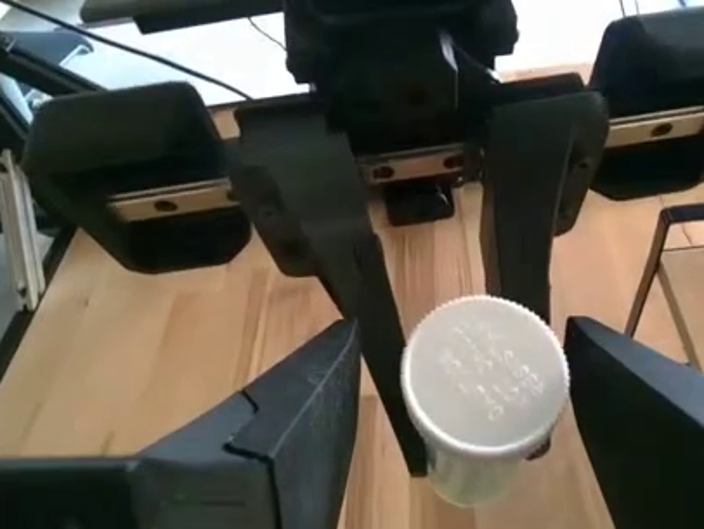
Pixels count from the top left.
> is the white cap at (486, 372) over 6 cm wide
no
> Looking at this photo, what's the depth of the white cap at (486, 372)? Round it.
approximately 9 cm
